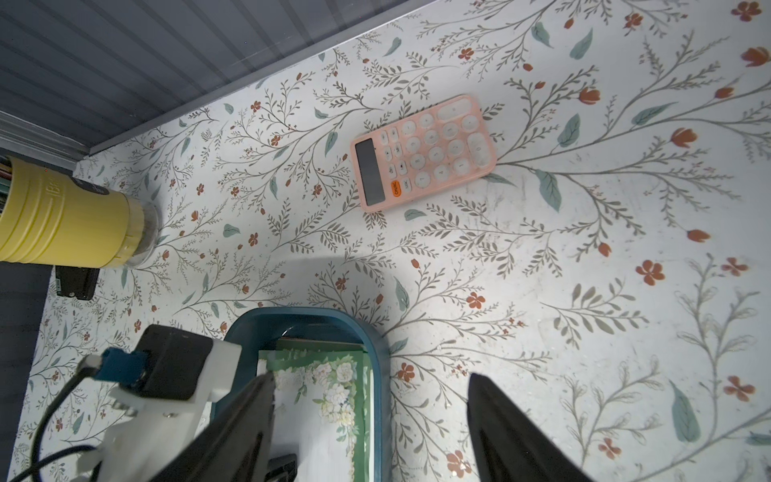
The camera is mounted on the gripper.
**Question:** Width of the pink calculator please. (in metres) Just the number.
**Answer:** 0.086

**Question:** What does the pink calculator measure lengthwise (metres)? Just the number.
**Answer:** 0.141

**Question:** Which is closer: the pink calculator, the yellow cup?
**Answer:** pink calculator

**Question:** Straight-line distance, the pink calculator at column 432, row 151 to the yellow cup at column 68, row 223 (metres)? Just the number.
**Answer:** 0.437

